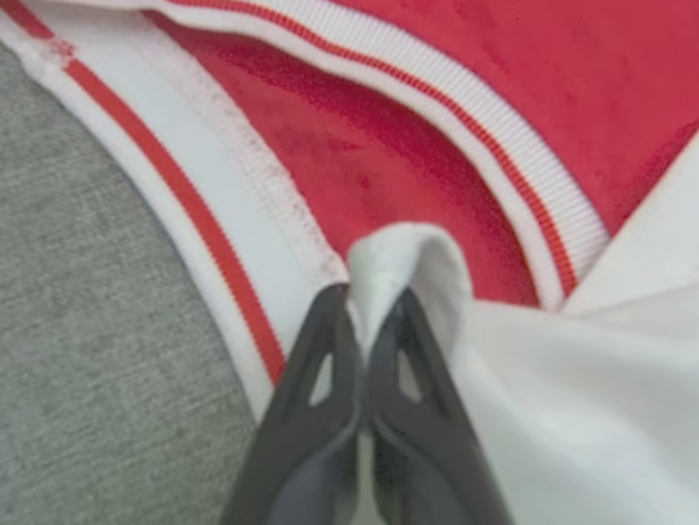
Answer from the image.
- How far is the surface at [562, 42] from me, looking through this camera, in inches? Answer in JSON.
- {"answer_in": 5.7}
- distance camera the surface at [185, 321]
I need it in inches. Answer in JSON.
- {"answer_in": 4.8}
- Is the distance from the camera to the surface at [309, 139] smaller than the distance from the camera to the surface at [307, 510]? Answer in JSON.
- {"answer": false}
- Estimate the camera's range to the surface at [412, 133]. I need it in inches. Answer in JSON.
- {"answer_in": 5.3}
- Report the depth value at the surface at [198, 70]. I need it in inches. Answer in JSON.
- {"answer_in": 5.3}
- How much distance separates the camera from the surface at [236, 172], in inches? Answer in JSON.
- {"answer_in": 5.1}
